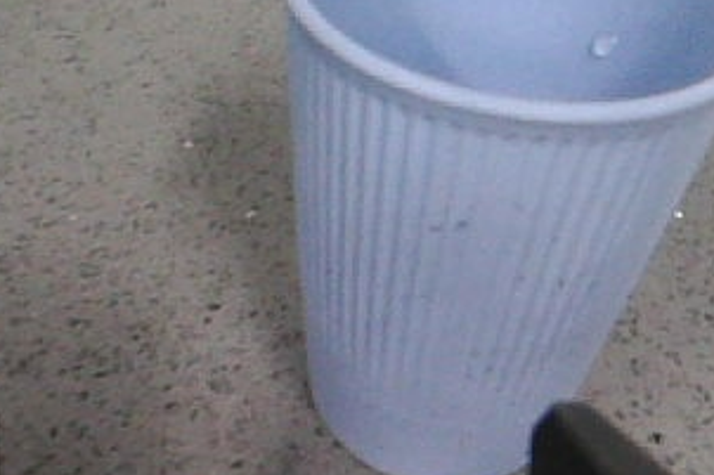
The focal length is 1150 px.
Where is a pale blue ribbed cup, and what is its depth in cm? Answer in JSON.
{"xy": [523, 48], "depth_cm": 23.8}
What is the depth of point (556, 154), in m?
0.171
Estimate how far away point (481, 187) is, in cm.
17.8
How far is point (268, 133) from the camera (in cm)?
33.5
